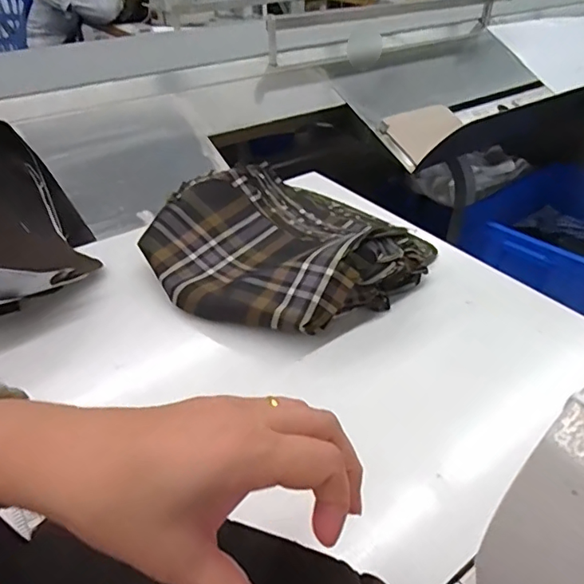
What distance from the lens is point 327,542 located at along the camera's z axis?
24.0cm

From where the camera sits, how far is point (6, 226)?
621mm

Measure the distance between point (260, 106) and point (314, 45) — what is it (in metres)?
0.228

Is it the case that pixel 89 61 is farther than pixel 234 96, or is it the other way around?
pixel 89 61

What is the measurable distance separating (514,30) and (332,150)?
2.387 feet

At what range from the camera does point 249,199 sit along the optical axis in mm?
608

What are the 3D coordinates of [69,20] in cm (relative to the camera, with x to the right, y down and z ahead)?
(-81.2, -98.9, 186.0)

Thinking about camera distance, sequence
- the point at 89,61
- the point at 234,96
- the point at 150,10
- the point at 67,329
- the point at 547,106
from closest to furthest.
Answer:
the point at 67,329
the point at 234,96
the point at 89,61
the point at 547,106
the point at 150,10

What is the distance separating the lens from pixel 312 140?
2.179 metres

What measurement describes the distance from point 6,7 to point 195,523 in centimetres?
137.4

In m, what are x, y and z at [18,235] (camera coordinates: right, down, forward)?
(-0.333, -0.069, 0.623)

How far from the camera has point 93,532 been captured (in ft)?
0.700

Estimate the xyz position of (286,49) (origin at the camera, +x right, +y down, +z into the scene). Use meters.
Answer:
(-0.011, -0.523, 1.099)

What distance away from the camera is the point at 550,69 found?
4.668 ft

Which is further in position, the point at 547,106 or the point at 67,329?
the point at 547,106

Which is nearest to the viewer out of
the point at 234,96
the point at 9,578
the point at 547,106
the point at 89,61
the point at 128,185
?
the point at 9,578

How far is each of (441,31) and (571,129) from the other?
429mm

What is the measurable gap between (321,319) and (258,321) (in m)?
0.060

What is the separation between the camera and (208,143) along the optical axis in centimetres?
92.8

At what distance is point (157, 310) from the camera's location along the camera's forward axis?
0.506 metres

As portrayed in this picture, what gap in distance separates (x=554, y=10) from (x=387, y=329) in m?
1.432

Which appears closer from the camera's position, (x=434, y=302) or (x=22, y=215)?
(x=434, y=302)

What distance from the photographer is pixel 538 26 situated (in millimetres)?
1426
